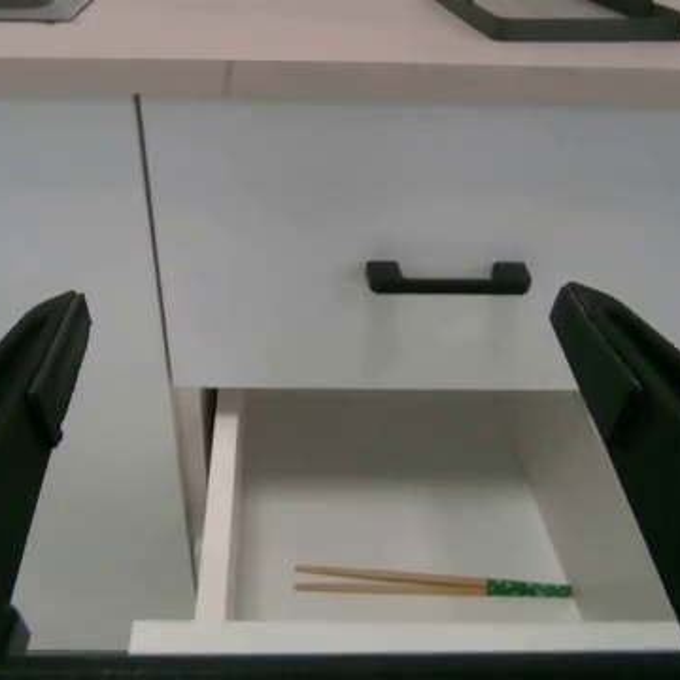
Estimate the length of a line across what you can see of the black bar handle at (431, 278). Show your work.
Real size: about 10.3 cm
Endpoints: (367, 278), (531, 278)
Size in pixels = 531 - 367 = 164 px
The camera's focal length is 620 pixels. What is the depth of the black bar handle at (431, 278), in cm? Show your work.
Depth = focal length * real size / size in pixels = 620 * 10.3 / 164 = 38.9 cm
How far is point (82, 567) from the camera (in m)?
0.58
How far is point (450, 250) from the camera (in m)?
0.39
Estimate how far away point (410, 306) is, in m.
0.41
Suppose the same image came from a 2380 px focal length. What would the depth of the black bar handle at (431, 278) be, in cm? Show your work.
Depth = focal length * real size / size in pixels = 2380 * 10.3 / 164 = 149.5 cm
